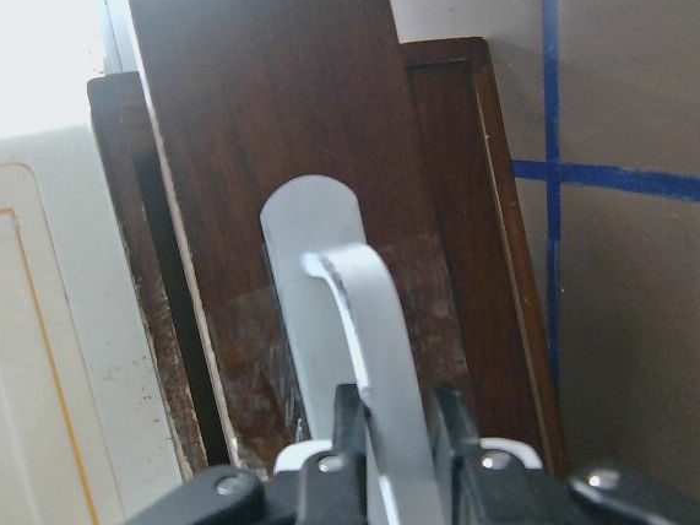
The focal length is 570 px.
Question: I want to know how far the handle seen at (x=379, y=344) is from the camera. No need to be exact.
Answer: Around 5 in.

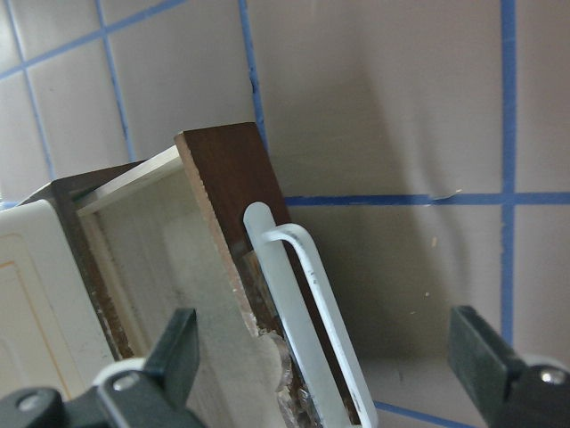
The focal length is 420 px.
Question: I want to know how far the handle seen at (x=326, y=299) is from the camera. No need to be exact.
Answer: Around 11 in.

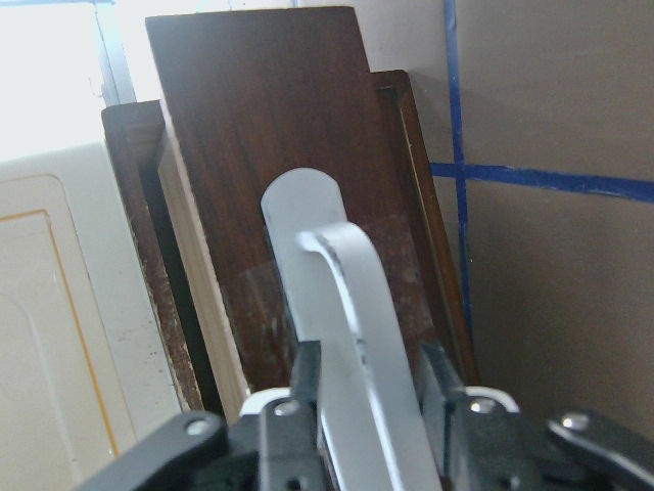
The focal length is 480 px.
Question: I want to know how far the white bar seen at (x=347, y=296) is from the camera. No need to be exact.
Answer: Around 5 in.

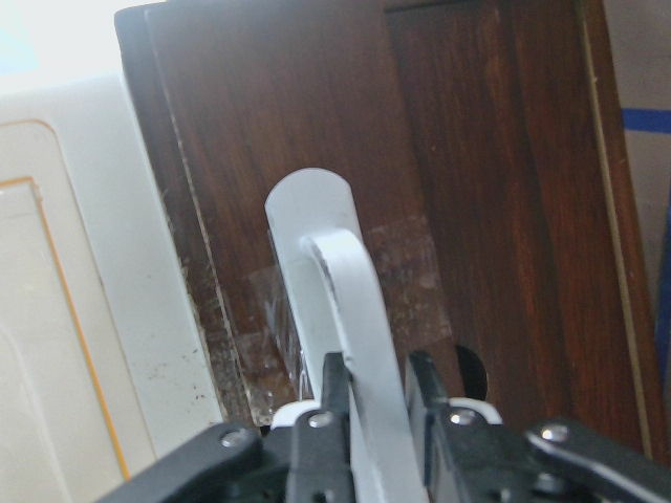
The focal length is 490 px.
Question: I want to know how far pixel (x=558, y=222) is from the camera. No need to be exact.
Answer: Around 9 in.

